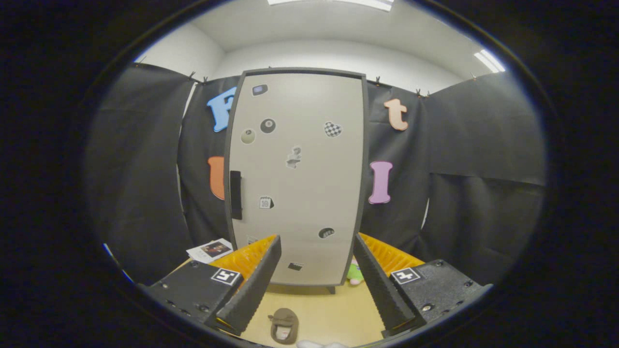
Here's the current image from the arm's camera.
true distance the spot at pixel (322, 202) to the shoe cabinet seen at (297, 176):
10.3 centimetres
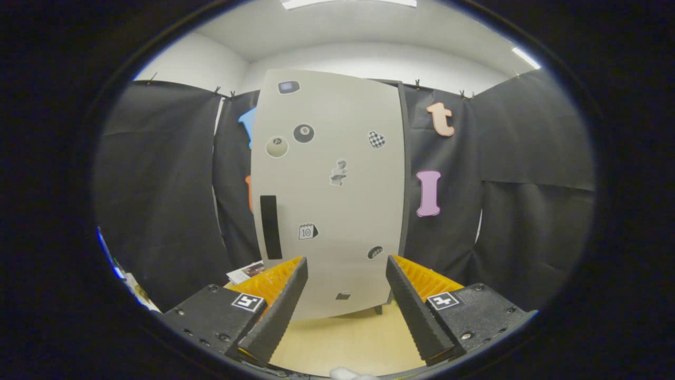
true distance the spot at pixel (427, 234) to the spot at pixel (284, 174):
102.2 centimetres
